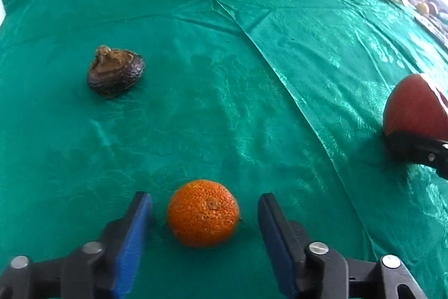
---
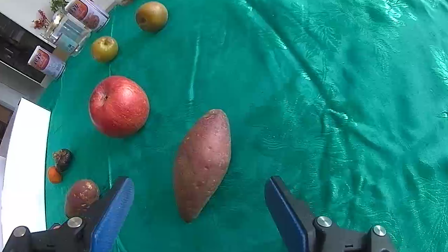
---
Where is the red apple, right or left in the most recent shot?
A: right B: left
B
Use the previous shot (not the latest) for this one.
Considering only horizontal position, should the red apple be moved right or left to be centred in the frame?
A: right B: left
B
